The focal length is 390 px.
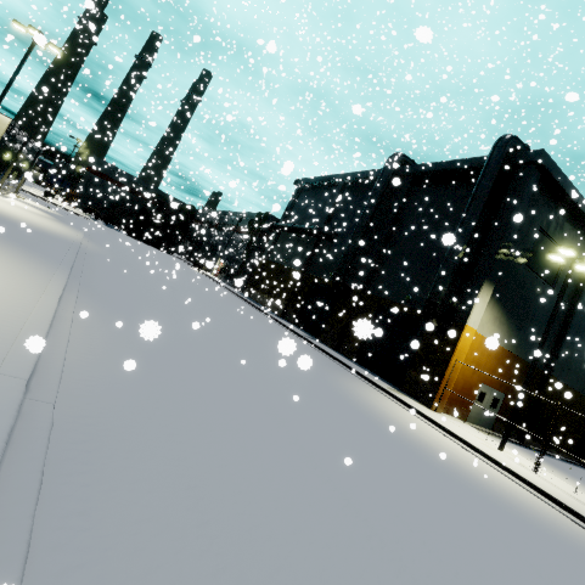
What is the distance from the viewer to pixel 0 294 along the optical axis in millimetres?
8206

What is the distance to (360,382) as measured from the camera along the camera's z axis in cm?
2093

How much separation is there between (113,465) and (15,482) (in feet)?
3.65

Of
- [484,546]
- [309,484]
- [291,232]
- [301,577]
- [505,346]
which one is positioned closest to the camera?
[301,577]

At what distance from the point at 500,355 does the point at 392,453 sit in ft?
53.5

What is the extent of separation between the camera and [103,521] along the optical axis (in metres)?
3.97

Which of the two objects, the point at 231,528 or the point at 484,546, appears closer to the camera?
the point at 231,528

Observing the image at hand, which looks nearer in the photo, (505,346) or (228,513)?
(228,513)

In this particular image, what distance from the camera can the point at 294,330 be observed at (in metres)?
30.8

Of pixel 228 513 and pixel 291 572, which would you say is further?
pixel 228 513

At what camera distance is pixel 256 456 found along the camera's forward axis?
6712mm

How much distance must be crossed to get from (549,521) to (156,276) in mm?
23706

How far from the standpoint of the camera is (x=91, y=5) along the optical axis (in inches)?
215

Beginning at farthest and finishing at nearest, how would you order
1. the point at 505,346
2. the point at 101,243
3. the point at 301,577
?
the point at 101,243, the point at 505,346, the point at 301,577

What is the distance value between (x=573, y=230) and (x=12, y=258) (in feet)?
97.6

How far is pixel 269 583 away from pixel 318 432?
542 centimetres

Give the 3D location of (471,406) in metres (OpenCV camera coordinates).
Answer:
(10.07, 6.32, 21.31)

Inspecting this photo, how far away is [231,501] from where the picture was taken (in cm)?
516

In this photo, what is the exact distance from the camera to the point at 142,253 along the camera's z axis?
42.3 metres

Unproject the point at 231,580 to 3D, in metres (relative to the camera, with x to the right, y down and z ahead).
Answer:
(-0.53, 2.66, 3.90)

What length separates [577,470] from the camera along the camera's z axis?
2565 cm

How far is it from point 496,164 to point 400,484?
1970 centimetres

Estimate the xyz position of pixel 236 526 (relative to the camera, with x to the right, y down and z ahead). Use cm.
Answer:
(-60, 264, 473)
